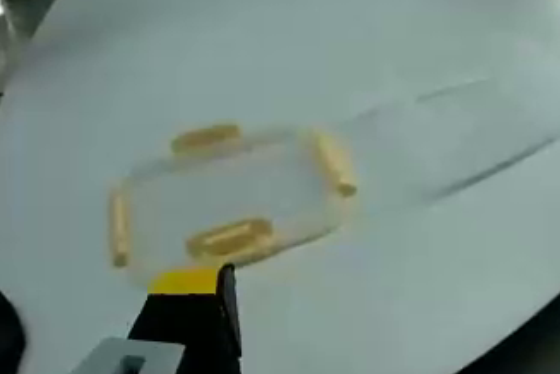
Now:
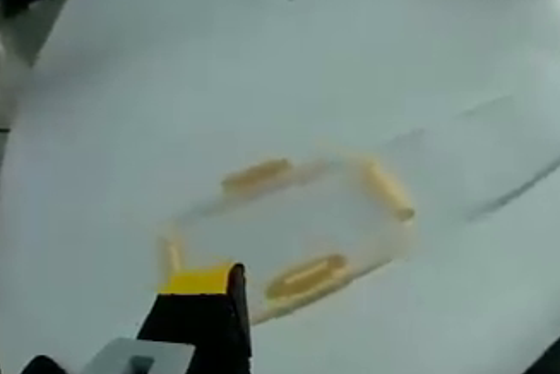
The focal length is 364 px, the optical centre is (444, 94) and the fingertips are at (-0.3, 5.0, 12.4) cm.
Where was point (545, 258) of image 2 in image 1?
[500, 249]
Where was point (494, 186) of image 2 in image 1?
[456, 168]
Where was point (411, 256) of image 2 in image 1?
[351, 232]
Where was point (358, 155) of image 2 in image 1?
[312, 128]
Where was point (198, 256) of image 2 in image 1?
[140, 212]
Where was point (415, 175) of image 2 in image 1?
[370, 152]
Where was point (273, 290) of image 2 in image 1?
[193, 249]
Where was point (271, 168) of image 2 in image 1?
[219, 133]
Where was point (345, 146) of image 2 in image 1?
[307, 119]
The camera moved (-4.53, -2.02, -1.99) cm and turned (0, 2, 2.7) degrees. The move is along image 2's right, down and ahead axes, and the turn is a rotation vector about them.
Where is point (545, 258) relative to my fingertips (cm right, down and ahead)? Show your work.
Same point in image 1: (500, 249)
Lens distortion: too large to triangulate
Depth by eye ≈ 26.8 cm
Right of the camera ≈ 8.2 cm
Down from the camera ≈ 13.3 cm
Offset = (right, down, depth) − fingertips = (8.2, 13.3, 26.8) − (-0.3, 5.0, 12.4) = (8.5, 8.3, 14.4) cm
Between the fingers? no
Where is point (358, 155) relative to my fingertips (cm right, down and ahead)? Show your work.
Same point in image 1: (312, 128)
Lens distortion: small
With the camera's turn undone = (312, 128) rotated by (0, -2, -2.7) degrees = (299, 135)
Shift in x = 299 − 358 = -59 px
Pixels from centre = 299 − 444 = -145 px
Depth = (focal length × move right − pixels from centre × move ahead) / shift = (364 × (-4.53) − (-145) × (-1.99)) / (-59) = (-1648.92 − 288.55) / (-59) = -1937.47 / (-59) = 32.8 cm
Right of the camera ≈ -8.0 cm
Down from the camera ≈ 5.6 cm
Offset = (right, down, depth) − fingertips = (-8.0, 5.6, 32.8) − (-0.3, 5.0, 12.4) = (-7.7, 0.6, 20.4) cm
Between the fingers? no
